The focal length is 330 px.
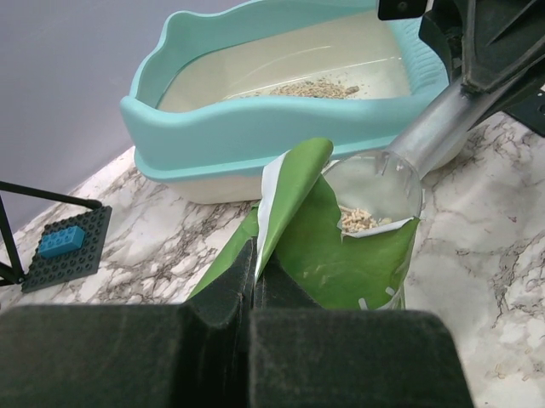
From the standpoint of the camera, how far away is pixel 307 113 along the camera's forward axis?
35.0 centimetres

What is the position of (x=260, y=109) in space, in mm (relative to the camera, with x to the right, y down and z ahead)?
(-16, -105, 353)

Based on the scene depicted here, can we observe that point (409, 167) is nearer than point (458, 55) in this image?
Yes

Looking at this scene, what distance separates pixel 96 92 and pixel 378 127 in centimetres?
50.9

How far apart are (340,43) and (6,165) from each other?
0.61m

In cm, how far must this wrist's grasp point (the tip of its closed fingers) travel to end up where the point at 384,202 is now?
8.2

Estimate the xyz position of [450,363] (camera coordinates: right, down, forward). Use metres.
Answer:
(0.016, 0.015, 0.031)

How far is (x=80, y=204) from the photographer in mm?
551

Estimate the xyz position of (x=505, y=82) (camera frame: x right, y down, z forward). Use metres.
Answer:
(0.126, -0.069, 0.179)

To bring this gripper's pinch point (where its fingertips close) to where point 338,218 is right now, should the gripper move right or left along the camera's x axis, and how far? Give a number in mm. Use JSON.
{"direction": "right", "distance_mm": 38}

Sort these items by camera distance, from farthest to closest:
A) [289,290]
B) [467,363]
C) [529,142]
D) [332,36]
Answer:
1. [332,36]
2. [529,142]
3. [467,363]
4. [289,290]

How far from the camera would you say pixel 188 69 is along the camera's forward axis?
1.965ft

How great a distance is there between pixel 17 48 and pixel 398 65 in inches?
23.57

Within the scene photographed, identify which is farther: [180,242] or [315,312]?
[180,242]

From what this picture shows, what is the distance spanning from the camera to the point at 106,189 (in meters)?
0.61

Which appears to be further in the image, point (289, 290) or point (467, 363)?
point (467, 363)

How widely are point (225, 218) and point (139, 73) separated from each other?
9.34 inches

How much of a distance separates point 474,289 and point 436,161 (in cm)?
20.5

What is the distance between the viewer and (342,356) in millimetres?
31

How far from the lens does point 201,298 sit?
0.279 ft

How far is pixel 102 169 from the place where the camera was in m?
0.66

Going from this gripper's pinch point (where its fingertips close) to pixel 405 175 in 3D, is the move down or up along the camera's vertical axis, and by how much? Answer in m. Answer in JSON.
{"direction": "up", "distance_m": 0.037}

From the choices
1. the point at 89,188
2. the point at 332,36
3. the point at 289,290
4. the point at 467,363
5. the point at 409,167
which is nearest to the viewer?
the point at 289,290

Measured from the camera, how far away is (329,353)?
0.03 m

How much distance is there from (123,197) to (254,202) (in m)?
0.26

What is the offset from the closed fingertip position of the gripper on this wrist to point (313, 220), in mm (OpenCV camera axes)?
(25, -13, 10)

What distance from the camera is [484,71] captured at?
18.3cm
